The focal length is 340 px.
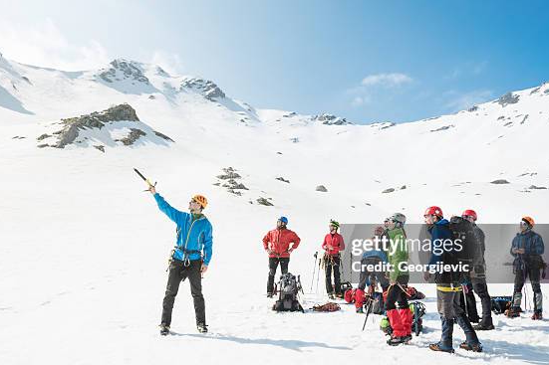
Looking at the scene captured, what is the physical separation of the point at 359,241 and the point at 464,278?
22.6 ft

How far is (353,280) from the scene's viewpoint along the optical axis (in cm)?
1706

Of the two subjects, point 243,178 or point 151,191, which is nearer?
point 151,191

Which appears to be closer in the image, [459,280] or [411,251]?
[459,280]

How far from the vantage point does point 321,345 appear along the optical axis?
248 inches

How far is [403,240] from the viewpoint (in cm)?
776

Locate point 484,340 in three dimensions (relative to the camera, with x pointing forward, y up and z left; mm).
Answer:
(6797, -3290, -4358)

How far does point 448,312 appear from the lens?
6.04m

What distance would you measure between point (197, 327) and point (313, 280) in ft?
27.5

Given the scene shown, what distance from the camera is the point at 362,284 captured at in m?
9.90

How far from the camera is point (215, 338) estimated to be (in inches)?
255

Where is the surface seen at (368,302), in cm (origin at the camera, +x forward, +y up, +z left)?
(897, -326, -253)

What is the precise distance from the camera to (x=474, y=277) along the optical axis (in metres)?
8.02

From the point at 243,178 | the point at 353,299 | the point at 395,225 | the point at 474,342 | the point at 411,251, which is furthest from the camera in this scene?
the point at 243,178

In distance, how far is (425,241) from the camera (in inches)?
273

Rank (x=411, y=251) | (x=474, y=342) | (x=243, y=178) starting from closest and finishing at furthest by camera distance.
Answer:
(x=474, y=342), (x=411, y=251), (x=243, y=178)

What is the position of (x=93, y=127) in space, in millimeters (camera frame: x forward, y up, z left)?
(50529, 8018, 26682)

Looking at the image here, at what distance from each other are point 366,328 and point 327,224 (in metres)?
27.3

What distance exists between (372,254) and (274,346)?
4.74m

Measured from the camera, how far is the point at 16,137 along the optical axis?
145 ft

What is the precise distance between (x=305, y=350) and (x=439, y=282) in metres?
2.79

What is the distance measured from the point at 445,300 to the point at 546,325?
4198mm

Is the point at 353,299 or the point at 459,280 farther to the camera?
the point at 353,299
